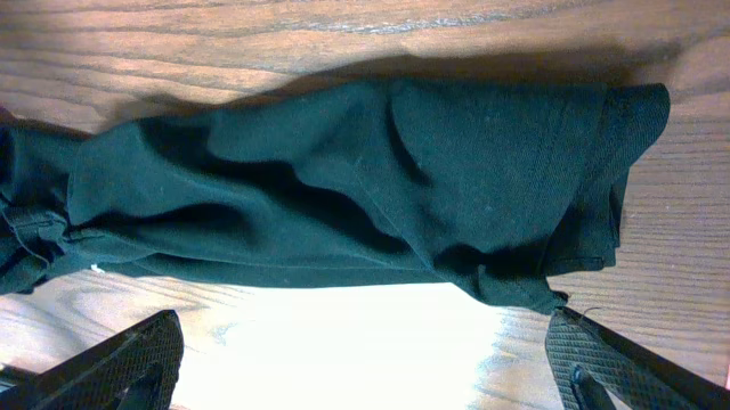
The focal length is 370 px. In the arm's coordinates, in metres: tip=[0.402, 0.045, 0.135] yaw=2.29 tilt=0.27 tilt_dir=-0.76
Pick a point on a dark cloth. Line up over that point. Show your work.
Dark cloth: pixel (404, 181)
Where the gripper would land: (420, 177)
Error right in the image ≈ -0.008 m
Error up in the image ≈ -0.001 m
Image right, in the arm's axes = (cos(yaw), sin(yaw)) = (cos(2.29), sin(2.29)) = (-0.659, 0.752)
Image up, in the arm's axes = (-sin(yaw), cos(yaw)) = (-0.752, -0.659)
Move = error right × image right + error up × image up = -0.008 × (-0.659, 0.752) + (-0.001) × (-0.752, -0.659) = (0.006, -0.005) m
Goal = tip + move = (0.402, 0.045) + (0.006, -0.005) = (0.408, 0.040) m
Length of the move = √(0.006² + (-0.005)²) = 0.008 m
Lined up before moving (within 0.02 m)? 0.008 < 0.02, so yes
